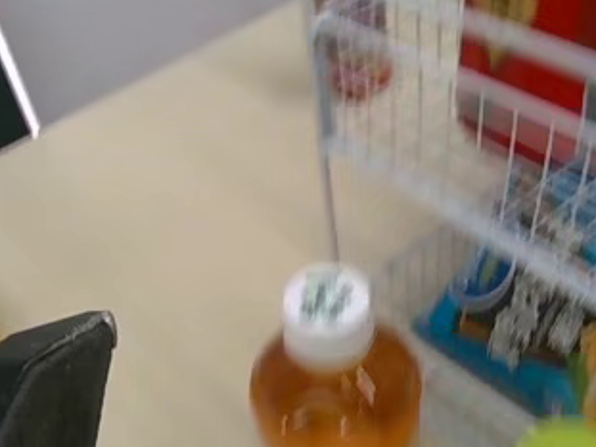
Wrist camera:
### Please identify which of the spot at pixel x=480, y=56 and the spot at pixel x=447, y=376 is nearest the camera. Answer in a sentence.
The spot at pixel x=480, y=56 is closest.

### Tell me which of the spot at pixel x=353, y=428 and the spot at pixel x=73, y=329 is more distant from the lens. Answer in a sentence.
I think the spot at pixel x=353, y=428.

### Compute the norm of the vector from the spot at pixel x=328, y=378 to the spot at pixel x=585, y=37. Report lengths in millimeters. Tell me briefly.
About 140 millimeters.

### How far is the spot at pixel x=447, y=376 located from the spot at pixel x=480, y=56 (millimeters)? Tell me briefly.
About 177 millimeters apart.

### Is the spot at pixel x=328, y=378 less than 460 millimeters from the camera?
yes

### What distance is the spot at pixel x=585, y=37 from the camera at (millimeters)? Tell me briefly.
Depth: 246 millimeters.

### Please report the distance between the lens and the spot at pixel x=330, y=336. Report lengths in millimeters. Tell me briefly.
About 238 millimeters.

